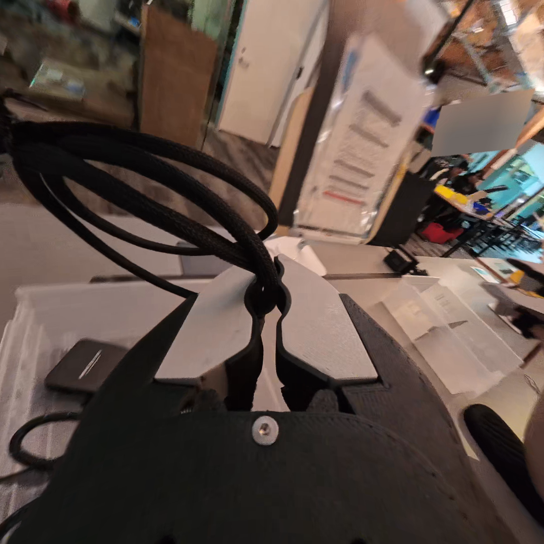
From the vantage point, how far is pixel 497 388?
2.040 feet

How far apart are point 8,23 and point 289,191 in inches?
196.29

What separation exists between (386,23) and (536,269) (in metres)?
0.459

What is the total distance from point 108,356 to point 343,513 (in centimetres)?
32.0

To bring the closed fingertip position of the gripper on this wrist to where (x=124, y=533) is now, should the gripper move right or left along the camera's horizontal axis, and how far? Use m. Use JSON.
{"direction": "left", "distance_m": 0.024}

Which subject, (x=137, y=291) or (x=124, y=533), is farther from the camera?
(x=137, y=291)

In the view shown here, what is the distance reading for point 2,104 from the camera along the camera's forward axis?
1738mm

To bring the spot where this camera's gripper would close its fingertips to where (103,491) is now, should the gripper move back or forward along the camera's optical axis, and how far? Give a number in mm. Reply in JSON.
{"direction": "back", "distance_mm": 102}

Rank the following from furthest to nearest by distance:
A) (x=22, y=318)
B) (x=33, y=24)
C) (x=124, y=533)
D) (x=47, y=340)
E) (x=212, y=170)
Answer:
(x=33, y=24) → (x=47, y=340) → (x=22, y=318) → (x=212, y=170) → (x=124, y=533)

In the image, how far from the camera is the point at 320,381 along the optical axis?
0.211 ft

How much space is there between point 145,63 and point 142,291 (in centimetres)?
252.3

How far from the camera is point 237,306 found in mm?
89

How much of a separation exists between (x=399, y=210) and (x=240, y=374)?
51.04 inches

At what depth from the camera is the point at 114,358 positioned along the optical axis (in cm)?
27.5

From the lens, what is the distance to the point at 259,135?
393.3 centimetres

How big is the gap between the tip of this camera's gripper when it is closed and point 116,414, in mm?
105

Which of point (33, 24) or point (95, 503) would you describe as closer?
point (95, 503)

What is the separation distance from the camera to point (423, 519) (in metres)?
0.039

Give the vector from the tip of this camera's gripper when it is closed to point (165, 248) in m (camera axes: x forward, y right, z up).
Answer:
(0.023, -0.078, 0.008)

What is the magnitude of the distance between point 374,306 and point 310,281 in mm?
612

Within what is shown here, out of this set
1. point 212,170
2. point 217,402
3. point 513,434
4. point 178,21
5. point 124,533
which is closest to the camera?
point 124,533

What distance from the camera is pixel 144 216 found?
69 mm

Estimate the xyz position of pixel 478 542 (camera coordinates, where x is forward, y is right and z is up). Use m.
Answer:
(0.037, 0.033, -0.043)

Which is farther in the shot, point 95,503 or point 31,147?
point 31,147

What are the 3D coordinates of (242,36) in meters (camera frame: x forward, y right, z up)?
(2.912, -0.378, 3.002)

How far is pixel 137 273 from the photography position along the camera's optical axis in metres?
0.166

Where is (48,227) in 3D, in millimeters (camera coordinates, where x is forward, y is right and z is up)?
(376, -367, 73)
